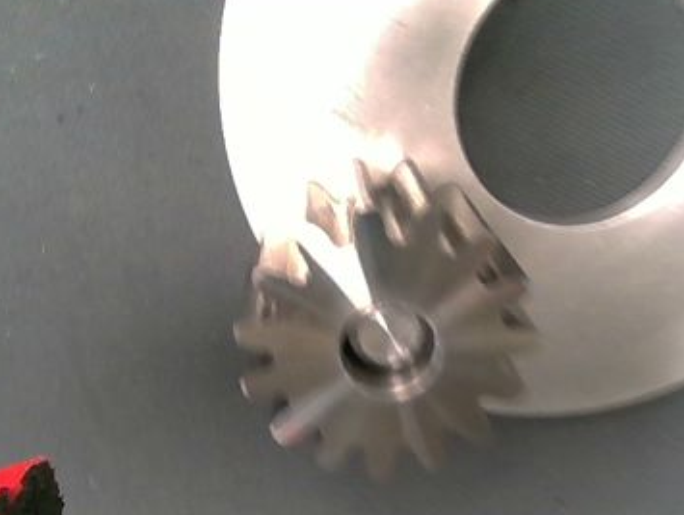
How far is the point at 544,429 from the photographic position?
0.183 meters

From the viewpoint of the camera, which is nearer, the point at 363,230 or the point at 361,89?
the point at 363,230

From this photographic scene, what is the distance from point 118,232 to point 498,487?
0.365ft

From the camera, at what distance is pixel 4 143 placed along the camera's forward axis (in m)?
0.154

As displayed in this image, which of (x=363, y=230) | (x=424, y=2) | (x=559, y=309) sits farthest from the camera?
(x=559, y=309)

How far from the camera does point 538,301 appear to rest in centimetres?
16.3

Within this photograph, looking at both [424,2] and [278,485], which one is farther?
[278,485]

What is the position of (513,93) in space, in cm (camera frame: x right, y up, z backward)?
(3.5, 3.3, -15.5)

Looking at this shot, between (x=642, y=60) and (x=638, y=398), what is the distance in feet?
0.249

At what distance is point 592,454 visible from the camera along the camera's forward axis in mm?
186

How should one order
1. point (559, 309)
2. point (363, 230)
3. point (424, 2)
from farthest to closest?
point (559, 309) > point (424, 2) > point (363, 230)

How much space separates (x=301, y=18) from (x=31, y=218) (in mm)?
69

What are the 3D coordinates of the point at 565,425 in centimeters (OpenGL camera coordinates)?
(5.6, -4.2, -18.3)

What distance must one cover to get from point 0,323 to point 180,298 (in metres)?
0.040

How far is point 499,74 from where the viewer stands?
0.502 ft

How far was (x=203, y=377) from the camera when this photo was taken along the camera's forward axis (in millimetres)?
173

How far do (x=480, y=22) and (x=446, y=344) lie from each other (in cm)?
6.2

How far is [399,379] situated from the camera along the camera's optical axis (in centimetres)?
13.1

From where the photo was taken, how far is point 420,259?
12.3 cm

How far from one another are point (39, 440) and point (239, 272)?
0.064 m

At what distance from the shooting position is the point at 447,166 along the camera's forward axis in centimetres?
15.2

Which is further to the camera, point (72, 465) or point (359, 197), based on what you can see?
point (72, 465)

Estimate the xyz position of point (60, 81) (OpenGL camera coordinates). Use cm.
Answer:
(-5.5, 3.4, -15.1)
